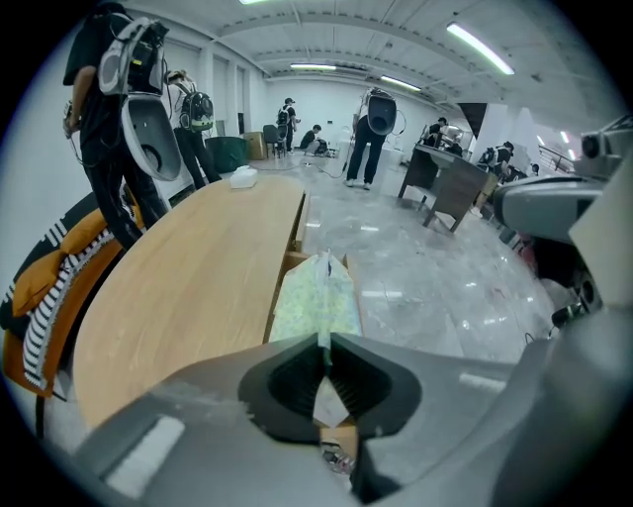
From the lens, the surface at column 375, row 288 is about 78 cm away.
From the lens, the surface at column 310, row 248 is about 96 cm away.
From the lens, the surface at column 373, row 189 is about 195 cm away.
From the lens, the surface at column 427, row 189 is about 163 cm away.
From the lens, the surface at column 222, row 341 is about 16 cm away.
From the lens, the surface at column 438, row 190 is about 141 cm away.
